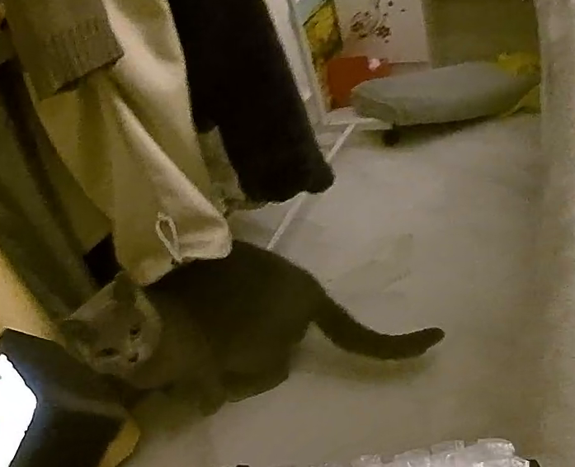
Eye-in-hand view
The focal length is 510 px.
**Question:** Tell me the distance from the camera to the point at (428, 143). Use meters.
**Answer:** approx. 1.261 m

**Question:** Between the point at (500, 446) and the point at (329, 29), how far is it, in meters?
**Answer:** approx. 1.640 m

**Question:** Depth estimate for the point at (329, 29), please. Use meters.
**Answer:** approx. 1.574 m

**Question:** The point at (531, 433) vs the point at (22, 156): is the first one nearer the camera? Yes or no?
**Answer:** yes

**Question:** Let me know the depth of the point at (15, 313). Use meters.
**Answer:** approx. 0.567 m

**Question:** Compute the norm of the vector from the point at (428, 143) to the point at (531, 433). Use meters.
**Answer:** approx. 1.148 m

